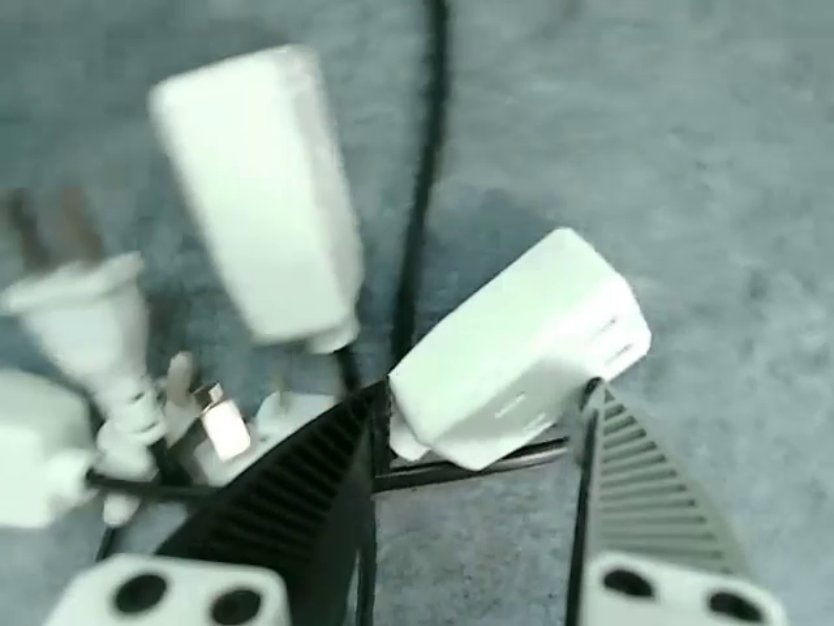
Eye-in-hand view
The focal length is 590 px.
- Find the distance between the white socket seen at (515, 352) and the white plug seen at (78, 287).
- About 77 millimetres
- how long the long white block in real life
- About 48 millimetres
- What's the end-to-end length of the white socket?
- About 56 millimetres
- How far does the camera sit from the white plug?
- About 103 millimetres
- How far back from the lens is the white socket?
- About 103 millimetres
